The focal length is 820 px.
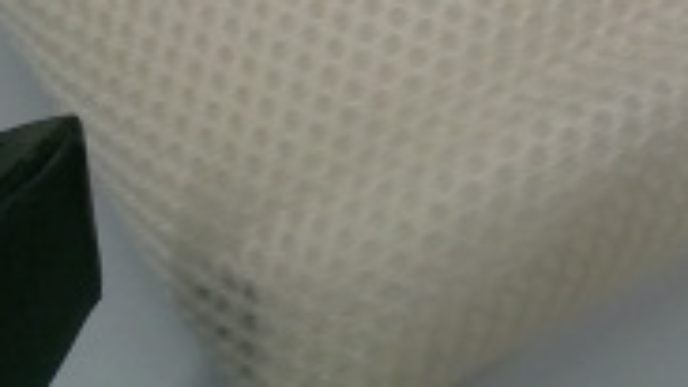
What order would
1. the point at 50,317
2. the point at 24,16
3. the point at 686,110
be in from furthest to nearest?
the point at 24,16 > the point at 686,110 > the point at 50,317

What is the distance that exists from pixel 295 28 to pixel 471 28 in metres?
0.029

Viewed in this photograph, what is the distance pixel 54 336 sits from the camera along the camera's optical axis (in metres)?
0.087

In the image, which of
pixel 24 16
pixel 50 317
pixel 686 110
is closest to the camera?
pixel 50 317

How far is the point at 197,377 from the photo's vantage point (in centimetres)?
15.3

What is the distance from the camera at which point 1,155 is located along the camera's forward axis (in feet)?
0.271

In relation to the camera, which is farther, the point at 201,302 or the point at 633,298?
the point at 633,298

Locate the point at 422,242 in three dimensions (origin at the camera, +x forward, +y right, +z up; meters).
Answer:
(0.107, 0.010, -0.006)

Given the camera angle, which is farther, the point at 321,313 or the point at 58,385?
the point at 58,385

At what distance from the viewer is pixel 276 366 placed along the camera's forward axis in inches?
4.24

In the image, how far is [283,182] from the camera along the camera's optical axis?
119 millimetres

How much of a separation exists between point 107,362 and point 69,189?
0.236ft

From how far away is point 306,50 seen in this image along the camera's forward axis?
0.128 meters

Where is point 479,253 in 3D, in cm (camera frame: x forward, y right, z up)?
(10.9, 1.8, -0.8)

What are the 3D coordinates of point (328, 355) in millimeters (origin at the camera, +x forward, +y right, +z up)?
(106, -2, -20)

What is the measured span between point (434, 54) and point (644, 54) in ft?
0.107

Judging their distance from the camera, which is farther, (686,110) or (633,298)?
(633,298)

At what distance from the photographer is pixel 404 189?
0.111 meters

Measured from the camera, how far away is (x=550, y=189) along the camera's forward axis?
111 mm

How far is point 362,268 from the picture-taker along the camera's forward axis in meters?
0.107

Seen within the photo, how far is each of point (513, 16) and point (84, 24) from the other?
0.072m

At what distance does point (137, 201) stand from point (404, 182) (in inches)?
1.67
